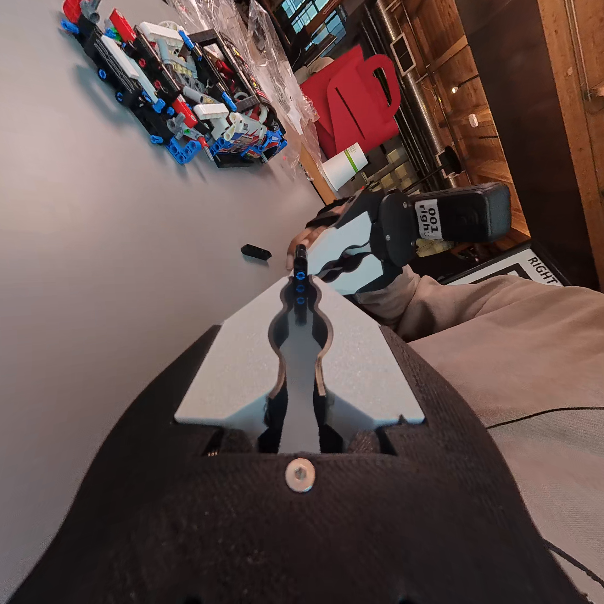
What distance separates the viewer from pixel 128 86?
0.572 feet

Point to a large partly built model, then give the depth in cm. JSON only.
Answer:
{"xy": [170, 94], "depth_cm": 19.9}

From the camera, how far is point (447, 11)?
4.169 metres

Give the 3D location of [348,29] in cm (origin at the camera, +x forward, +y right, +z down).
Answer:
(477.5, 87.4, -513.0)

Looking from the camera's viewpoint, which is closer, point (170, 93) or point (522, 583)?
point (522, 583)

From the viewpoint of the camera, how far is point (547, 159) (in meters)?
3.249

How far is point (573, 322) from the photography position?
0.942 ft

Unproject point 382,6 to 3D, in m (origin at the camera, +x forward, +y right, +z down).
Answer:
(4.782, 1.511, -5.584)

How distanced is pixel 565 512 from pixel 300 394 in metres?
0.199

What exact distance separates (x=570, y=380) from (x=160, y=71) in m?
0.444

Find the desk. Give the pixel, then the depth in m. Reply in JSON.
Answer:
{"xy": [81, 294], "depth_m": 0.112}

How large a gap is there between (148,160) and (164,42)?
0.108 meters

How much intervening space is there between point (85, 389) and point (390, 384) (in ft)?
0.370

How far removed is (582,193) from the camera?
3.236 meters

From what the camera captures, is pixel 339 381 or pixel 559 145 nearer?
pixel 339 381

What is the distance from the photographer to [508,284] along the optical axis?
375mm

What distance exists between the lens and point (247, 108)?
263 mm

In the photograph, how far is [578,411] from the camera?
0.709ft

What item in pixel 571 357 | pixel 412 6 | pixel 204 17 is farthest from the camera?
pixel 412 6
